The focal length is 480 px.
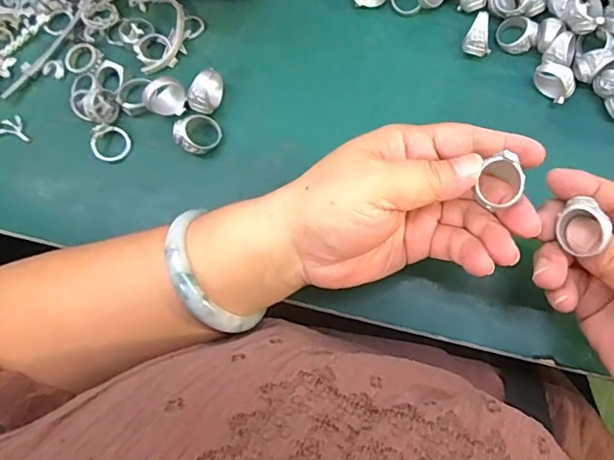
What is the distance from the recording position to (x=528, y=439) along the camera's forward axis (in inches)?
7.83

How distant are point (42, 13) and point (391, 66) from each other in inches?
10.22

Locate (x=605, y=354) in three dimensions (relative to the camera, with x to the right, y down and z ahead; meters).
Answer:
(0.149, 0.062, 0.228)

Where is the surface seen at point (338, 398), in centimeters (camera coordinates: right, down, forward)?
(1.5, 6.5, 20.5)

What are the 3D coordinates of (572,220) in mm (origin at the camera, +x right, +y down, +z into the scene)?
(133, -4, 222)

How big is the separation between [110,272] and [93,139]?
12.3 cm

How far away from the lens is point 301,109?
0.330 metres

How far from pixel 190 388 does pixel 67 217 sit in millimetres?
189

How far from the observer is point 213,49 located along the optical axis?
35.4 cm

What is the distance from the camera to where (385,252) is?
9.65 inches

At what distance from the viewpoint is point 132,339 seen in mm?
262

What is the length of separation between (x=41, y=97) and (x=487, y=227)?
0.318 m

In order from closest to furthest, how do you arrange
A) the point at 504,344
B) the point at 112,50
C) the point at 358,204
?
1. the point at 358,204
2. the point at 504,344
3. the point at 112,50

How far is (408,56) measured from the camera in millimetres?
324

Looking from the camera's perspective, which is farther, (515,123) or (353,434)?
(515,123)

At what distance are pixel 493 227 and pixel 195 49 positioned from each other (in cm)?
25.2

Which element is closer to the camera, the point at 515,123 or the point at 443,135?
the point at 443,135

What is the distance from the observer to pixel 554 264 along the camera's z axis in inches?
8.49

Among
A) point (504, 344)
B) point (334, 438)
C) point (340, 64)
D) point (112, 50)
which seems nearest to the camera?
point (334, 438)

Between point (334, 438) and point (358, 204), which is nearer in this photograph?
point (334, 438)

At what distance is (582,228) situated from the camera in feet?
0.722

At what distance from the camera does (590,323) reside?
0.237 metres

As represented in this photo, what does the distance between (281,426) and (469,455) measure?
6.9 cm
